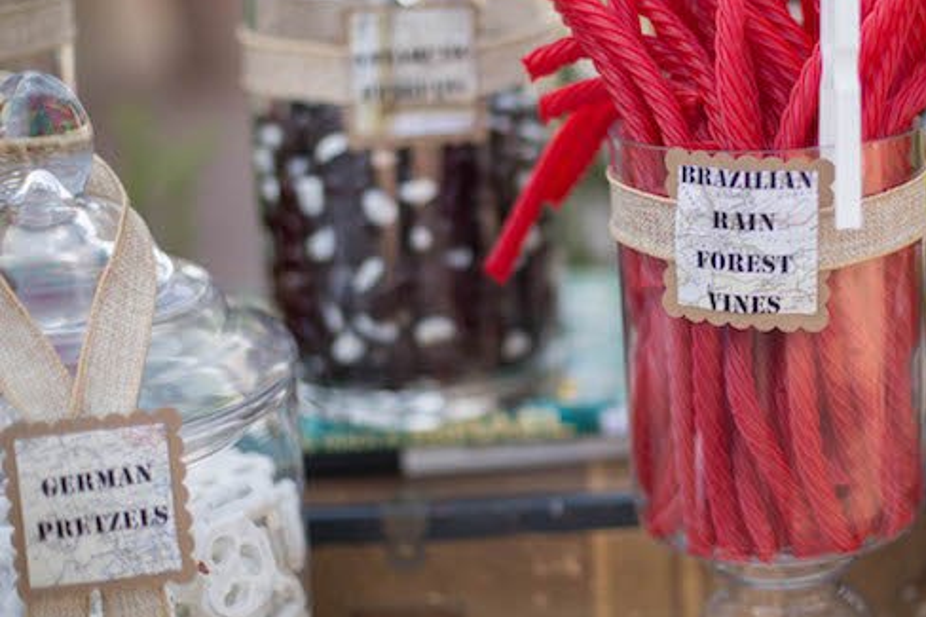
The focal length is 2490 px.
How far is the candy in glass jar at (399, 192) from where the picture was taken?
About 1021 mm
Tell me the distance from the viewpoint to the white pretzel at (236, 568).
About 819 mm
Measure how far the white pretzel at (236, 568) and the bundle of red licorice at (759, 90) are from each other.
About 233 mm
What's the depth to the bundle of red licorice at (759, 90)?
About 799 mm
The burlap ribbon on vase at (833, 243) closer than 1400 mm to the lens? (Y/N)
Y
Need depth of pixel (241, 579) from the camera.
About 820 mm
Camera distance of pixel (824, 255)?
About 776 mm
Has pixel (816, 232) got more than 600 mm of space between it and the camera? (Y/N)
Y
